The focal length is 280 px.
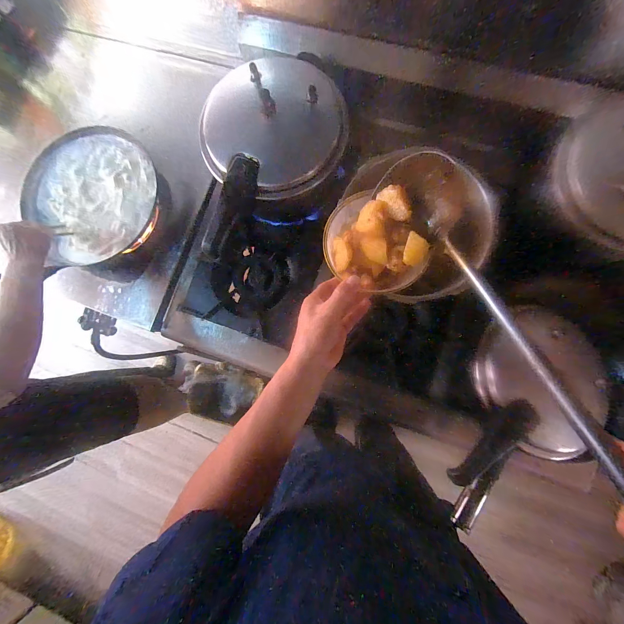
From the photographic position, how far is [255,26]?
0.623 m

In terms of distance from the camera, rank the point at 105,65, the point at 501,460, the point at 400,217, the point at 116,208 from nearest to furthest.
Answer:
1. the point at 400,217
2. the point at 501,460
3. the point at 116,208
4. the point at 105,65

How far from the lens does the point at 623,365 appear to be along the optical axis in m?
0.502

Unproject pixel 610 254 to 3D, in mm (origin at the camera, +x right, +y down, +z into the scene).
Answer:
(529, -102, 489)

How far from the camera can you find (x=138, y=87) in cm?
117.9

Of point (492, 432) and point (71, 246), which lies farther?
point (71, 246)

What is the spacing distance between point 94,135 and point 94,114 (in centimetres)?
52.7

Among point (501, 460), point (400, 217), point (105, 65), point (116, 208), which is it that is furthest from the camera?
point (105, 65)

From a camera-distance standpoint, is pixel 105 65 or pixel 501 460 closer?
pixel 501 460

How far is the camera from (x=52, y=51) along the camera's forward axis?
88.9 centimetres

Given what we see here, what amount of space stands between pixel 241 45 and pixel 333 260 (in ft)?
2.069

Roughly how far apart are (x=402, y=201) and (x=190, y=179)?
0.633 metres

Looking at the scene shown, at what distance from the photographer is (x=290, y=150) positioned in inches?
20.16

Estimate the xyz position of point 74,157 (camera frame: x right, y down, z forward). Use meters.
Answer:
(-0.609, -0.397, 0.709)

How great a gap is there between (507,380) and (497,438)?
105 millimetres

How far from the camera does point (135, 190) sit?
0.681 m

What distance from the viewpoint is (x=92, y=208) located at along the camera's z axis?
0.674 m

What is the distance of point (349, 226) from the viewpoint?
15.94 inches

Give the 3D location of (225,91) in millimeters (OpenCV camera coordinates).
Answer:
(-161, -414, 518)

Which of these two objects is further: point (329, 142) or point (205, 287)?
point (205, 287)

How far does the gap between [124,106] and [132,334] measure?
100.9 centimetres

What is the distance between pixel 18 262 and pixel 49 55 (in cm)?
88.2

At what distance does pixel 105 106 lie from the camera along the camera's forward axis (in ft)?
3.585
